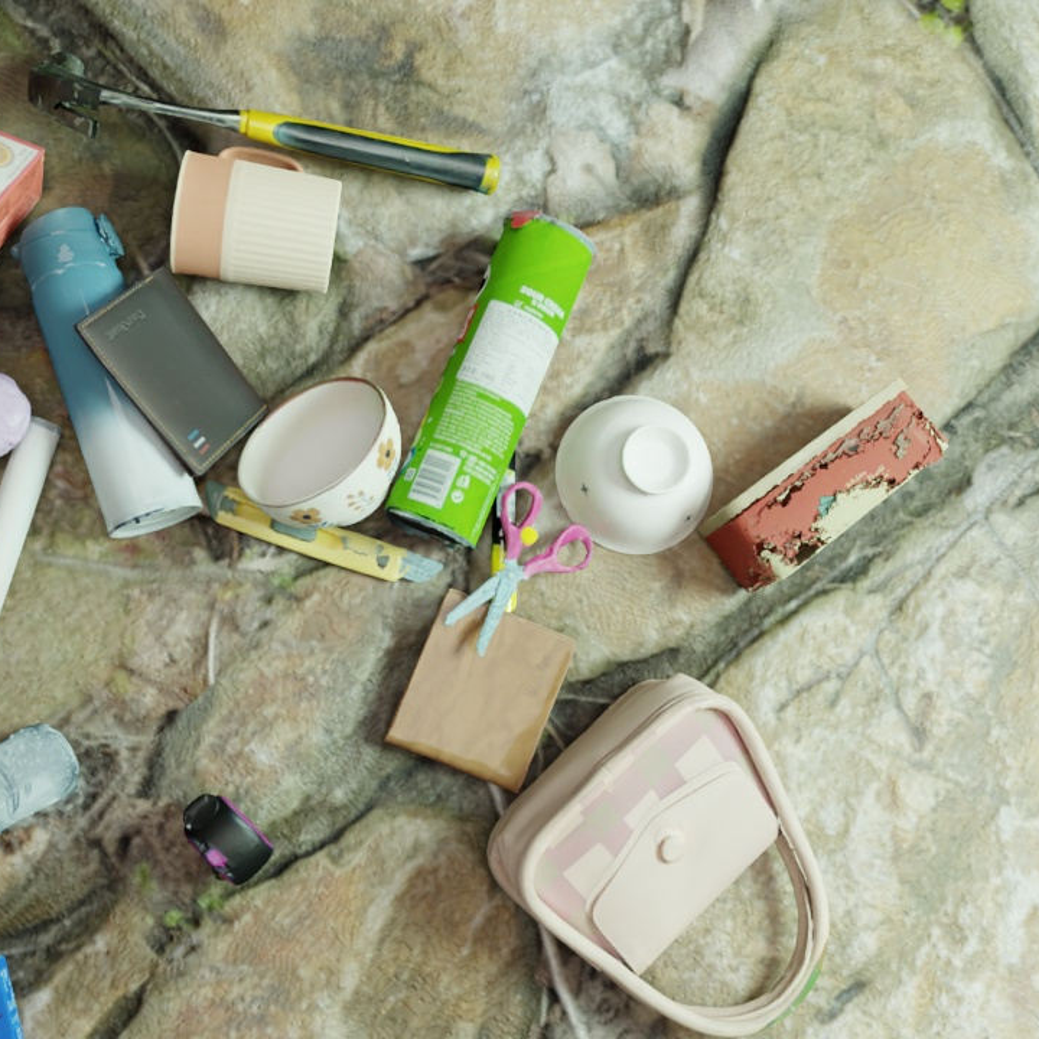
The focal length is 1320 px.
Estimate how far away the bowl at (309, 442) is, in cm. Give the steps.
Opposite edges: (240, 454), (401, 454)
Physical size across the line of sight ≈ 10.9 cm
Size in pixels = 401 − 240 = 161 px
Depth = focal length × physical size ÷ size in pixels = 1320 × 10.9 ÷ 161 = 89.4 cm
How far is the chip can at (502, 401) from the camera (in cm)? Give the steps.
Opposite edges: (562, 221), (429, 532)
Physical size across the line of sight ≈ 23.6 cm
Size in pixels = √((562 − 429)² + (532 − 221)²) = 338 px
Depth = focal length × physical size ÷ size in pixels = 1320 × 23.6 ÷ 338 = 92.2 cm
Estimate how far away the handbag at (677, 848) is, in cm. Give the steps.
Opposite edges: (567, 747), (808, 989)
Physical size across the line of sight ≈ 23.2 cm
Size in pixels = √((808 − 567)² + (989 − 747)²) = 342 px
Depth = focal length × physical size ÷ size in pixels = 1320 × 23.2 ÷ 342 = 89.5 cm
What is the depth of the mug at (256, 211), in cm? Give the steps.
Opposite edges: (172, 206), (337, 228)
Physical size across the line of sight ≈ 11.5 cm
Size in pixels = √((337 − 172)² + (228 − 206)²) = 166 px
Depth = focal length × physical size ÷ size in pixels = 1320 × 11.5 ÷ 166 = 91.4 cm
